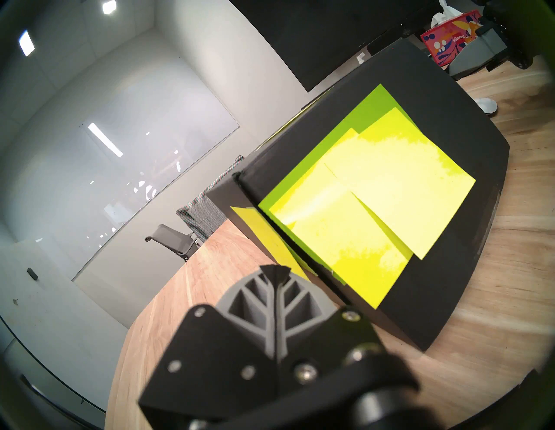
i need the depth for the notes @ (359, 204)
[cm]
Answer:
Estimated at 11.5 cm.
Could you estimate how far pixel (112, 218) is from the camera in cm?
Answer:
About 216.3 cm.
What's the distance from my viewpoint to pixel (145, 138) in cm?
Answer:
Pixel (145, 138) sits about 229.4 cm away.
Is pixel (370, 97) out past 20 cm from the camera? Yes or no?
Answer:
no
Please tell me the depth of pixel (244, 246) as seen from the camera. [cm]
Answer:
Roughly 49.8 cm.
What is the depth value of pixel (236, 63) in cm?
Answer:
About 191.3 cm.
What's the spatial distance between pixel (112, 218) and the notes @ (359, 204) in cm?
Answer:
Estimated: 278.5 cm.
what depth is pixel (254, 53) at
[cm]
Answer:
That's 168.6 cm.
